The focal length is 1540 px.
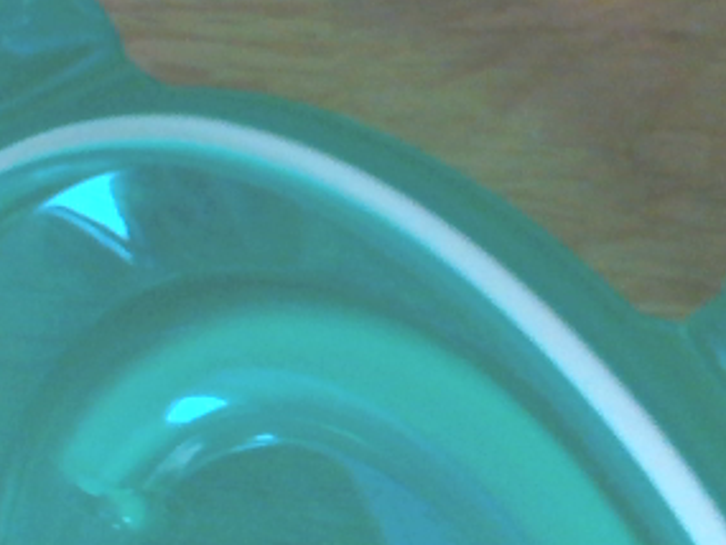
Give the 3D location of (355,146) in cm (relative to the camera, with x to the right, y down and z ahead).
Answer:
(-0.1, -1.2, 15.0)

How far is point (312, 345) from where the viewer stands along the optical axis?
0.598 ft

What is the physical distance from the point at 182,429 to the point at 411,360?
4.0cm

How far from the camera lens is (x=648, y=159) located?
16.2cm

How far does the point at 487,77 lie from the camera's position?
17.1 centimetres

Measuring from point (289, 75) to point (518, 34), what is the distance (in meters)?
0.032

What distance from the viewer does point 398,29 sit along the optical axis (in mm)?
177

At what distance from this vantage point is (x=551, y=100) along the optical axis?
16.7 centimetres

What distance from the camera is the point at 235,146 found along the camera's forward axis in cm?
15.5

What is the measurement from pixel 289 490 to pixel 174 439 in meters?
0.018

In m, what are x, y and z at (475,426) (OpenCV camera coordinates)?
(0.012, 0.017, 0.171)

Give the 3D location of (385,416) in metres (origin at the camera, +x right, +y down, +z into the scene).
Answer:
(0.003, 0.016, 0.180)

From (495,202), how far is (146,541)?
72mm

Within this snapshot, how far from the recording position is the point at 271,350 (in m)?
0.186

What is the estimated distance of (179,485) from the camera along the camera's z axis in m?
0.204

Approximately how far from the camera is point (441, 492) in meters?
0.179

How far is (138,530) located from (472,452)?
58 millimetres
